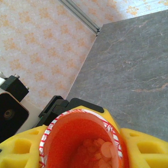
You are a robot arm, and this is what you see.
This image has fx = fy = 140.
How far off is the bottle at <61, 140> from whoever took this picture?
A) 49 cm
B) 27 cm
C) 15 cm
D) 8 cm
D
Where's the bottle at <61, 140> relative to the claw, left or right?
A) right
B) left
B
